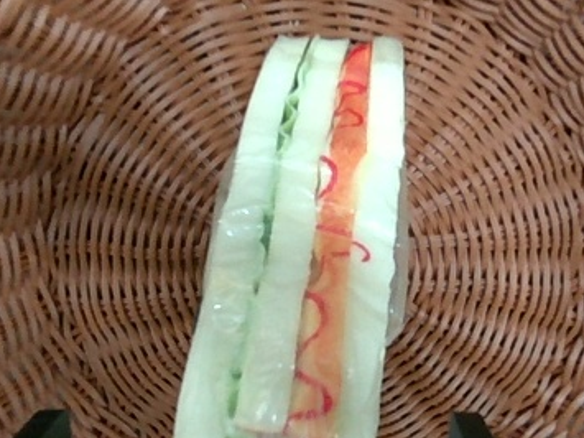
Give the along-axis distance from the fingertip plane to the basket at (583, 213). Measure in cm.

9.7

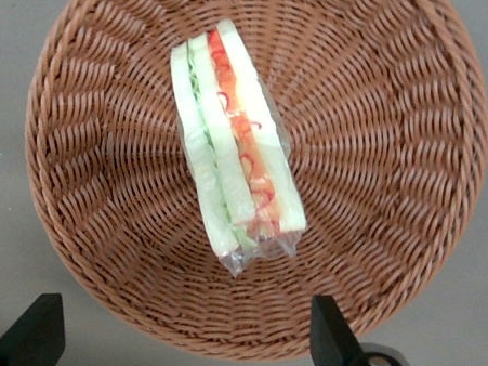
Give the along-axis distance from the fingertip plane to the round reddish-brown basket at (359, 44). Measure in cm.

14.8

